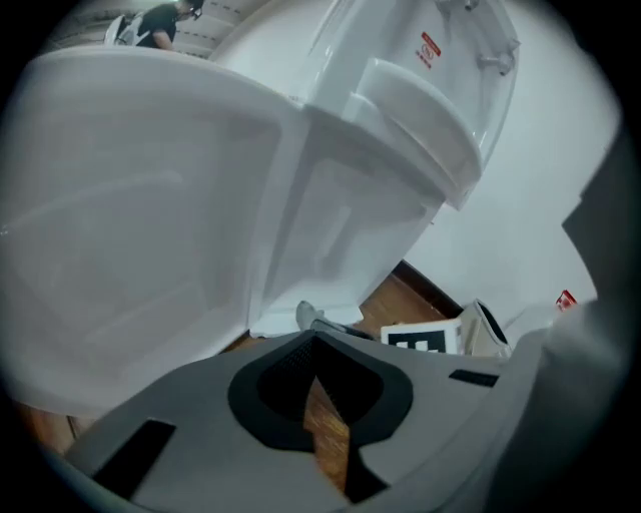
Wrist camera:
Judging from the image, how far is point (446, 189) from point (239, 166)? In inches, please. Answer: about 8.7 inches
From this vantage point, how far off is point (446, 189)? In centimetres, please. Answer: about 14.9 centimetres
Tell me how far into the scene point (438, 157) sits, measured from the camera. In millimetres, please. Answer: about 108 millimetres
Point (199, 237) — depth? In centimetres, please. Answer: about 9.3 centimetres
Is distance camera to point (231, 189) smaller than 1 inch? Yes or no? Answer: no
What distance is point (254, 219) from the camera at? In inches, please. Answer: about 4.5 inches
